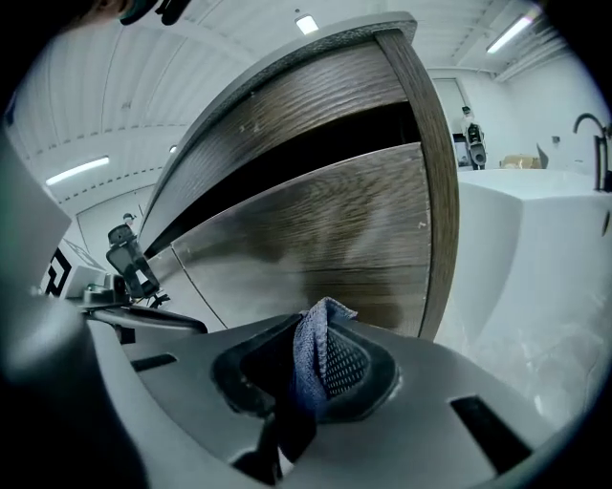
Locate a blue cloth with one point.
(312, 352)
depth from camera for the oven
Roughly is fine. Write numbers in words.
Not in this picture
